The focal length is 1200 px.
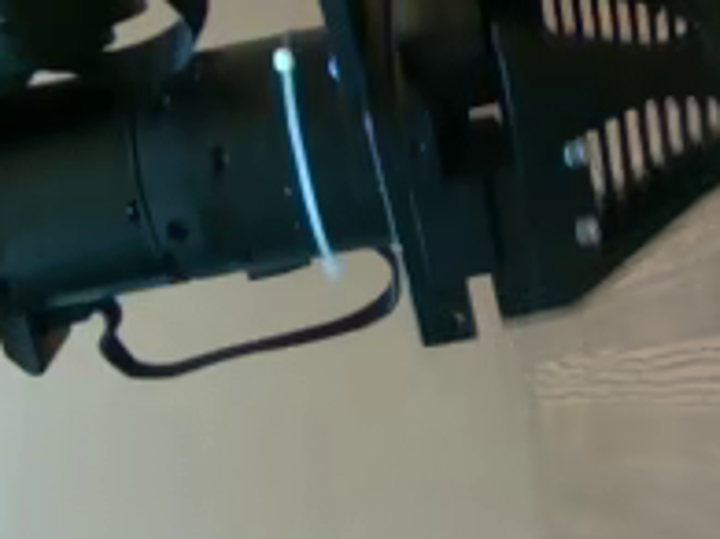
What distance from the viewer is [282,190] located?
275mm

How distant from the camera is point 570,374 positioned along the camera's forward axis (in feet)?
3.018

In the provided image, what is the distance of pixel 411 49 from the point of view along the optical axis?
0.264 metres

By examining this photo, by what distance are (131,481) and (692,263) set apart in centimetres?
61.2

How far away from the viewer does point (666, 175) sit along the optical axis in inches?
10.86

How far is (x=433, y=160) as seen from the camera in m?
0.260

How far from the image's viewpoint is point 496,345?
1.111 m

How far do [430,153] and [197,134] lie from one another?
55mm

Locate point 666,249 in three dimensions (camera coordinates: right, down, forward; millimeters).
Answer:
(172, -12, 672)

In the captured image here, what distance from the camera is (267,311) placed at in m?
1.099

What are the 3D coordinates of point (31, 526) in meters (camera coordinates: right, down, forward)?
(-0.282, 0.217, 1.074)

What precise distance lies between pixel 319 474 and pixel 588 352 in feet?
1.060

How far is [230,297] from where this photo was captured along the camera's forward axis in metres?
1.100

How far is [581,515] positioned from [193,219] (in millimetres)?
708

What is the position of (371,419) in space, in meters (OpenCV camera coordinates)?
(0.011, 0.130, 1.096)

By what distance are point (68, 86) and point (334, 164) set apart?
0.070 metres

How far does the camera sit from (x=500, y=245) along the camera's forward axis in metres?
0.271

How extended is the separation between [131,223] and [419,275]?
2.66 inches
